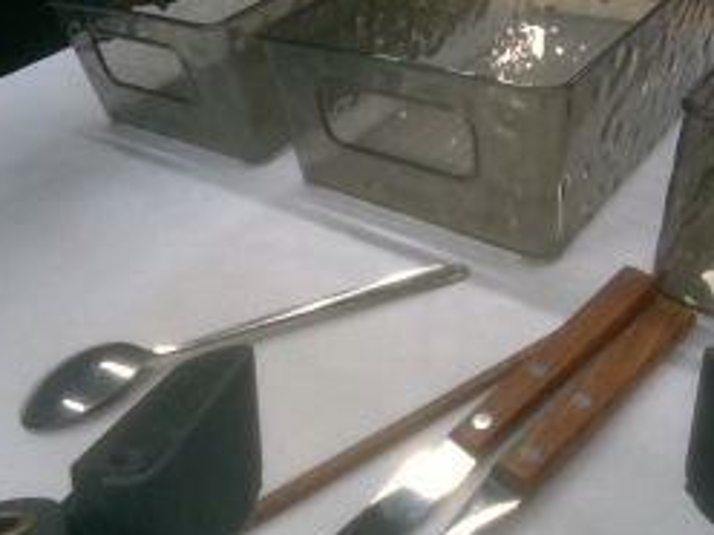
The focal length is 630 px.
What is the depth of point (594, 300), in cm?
22.9
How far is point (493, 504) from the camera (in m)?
0.188
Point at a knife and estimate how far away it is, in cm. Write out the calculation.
Pixel: (433, 473)
Endpoints: (401, 466), (435, 502)
Size in pixels = √((435 − 401)² + (502 − 466)²) = 50 px
Actual size ≈ 1.6 cm
Depth = focal length × actual size ÷ size in pixels = 630 × 1.6 ÷ 50 = 20.2 cm
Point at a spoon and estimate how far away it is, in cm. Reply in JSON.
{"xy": [93, 375], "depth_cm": 24.6}
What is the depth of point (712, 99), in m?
0.202
